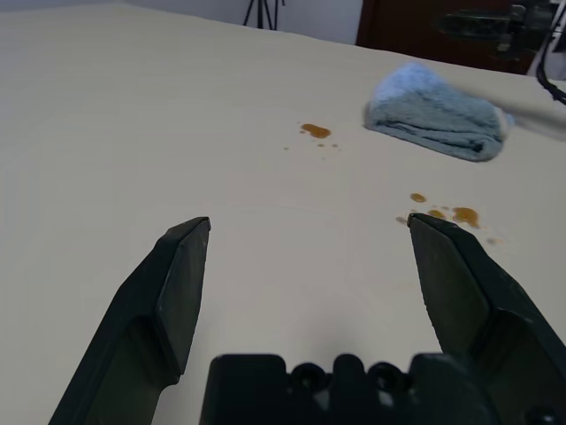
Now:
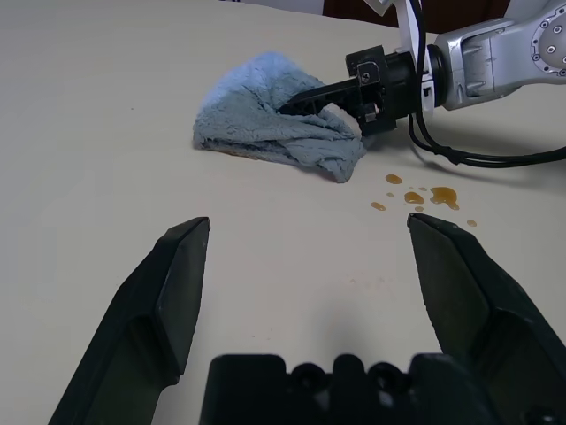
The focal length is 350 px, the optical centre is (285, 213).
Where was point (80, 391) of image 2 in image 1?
on the gripper
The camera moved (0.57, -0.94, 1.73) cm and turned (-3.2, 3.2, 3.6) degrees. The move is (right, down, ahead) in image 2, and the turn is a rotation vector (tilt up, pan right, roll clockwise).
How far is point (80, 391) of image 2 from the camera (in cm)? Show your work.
In image 1: it moves with the camera, so can't triangulate
Estimated depth: about 6.2 cm
